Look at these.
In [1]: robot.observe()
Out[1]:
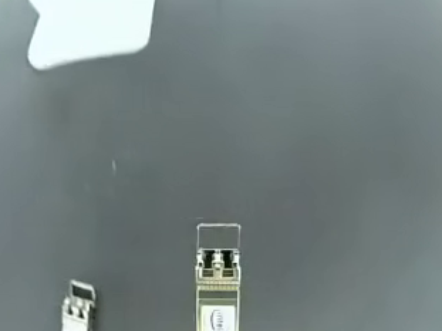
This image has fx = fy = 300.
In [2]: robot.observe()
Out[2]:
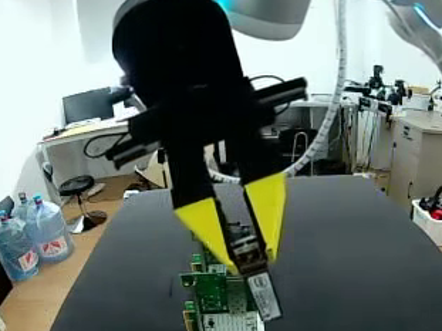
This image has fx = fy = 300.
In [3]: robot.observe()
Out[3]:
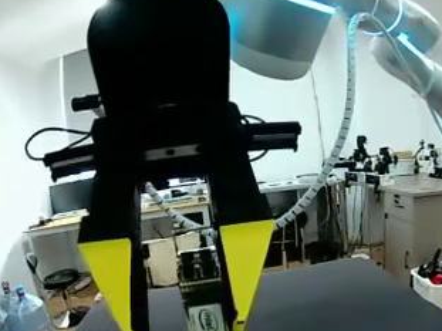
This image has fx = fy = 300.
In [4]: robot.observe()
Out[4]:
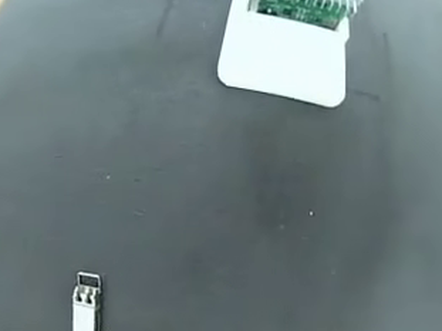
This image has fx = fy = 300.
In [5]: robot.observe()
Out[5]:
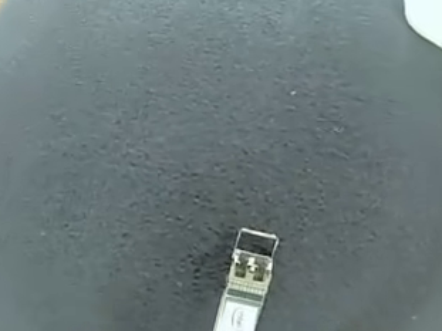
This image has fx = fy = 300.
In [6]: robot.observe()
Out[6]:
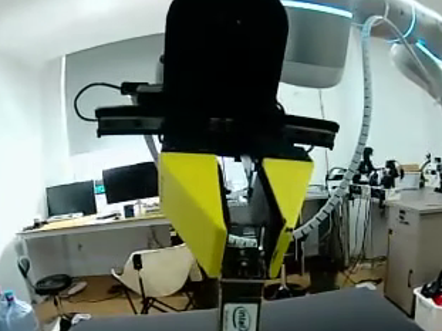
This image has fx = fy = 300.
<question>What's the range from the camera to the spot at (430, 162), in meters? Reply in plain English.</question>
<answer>Estimated at 2.476 m.</answer>
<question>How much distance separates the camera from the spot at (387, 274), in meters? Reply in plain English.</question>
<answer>Roughly 1.854 m.</answer>
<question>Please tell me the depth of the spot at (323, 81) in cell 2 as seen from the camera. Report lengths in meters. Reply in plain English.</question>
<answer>Roughly 2.928 m from the viewpoint.</answer>
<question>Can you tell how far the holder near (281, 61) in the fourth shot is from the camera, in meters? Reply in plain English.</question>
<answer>0.184 m, roughly.</answer>
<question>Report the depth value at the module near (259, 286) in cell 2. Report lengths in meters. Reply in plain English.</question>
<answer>Estimated at 0.144 m.</answer>
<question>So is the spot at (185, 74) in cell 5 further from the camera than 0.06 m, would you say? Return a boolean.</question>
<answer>true</answer>
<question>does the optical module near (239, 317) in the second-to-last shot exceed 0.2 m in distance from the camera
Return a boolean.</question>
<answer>false</answer>
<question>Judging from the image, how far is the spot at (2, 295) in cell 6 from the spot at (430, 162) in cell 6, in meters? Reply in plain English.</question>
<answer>Roughly 3.801 m.</answer>
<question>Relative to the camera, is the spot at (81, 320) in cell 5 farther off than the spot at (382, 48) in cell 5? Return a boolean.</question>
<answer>false</answer>
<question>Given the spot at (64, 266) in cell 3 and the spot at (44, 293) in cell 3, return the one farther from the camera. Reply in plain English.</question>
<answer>The spot at (64, 266) in cell 3 is the more distant one.</answer>
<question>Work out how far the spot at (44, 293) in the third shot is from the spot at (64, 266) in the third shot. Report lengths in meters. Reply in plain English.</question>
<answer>About 0.550 m, straight-line.</answer>
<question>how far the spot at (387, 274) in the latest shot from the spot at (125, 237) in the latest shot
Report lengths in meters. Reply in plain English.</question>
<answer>Close to 2.506 m.</answer>
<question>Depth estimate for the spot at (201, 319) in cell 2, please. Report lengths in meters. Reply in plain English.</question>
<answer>It's roughly 0.239 m from the lens.</answer>
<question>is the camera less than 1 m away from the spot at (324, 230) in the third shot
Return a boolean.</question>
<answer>false</answer>
